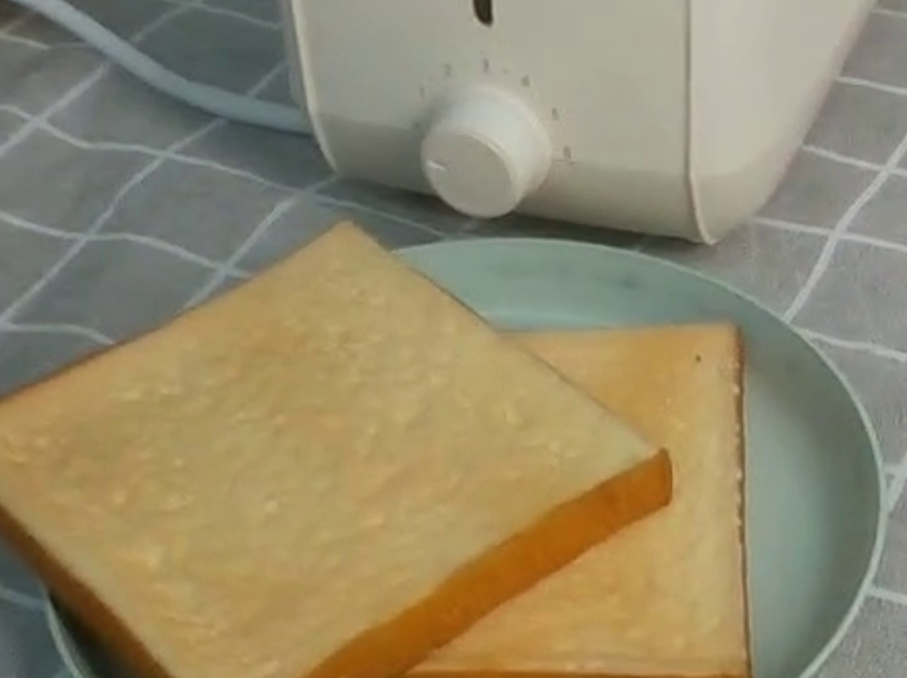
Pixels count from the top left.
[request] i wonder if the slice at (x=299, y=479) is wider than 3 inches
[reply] Yes
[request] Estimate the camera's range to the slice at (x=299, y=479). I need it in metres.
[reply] 0.399 metres
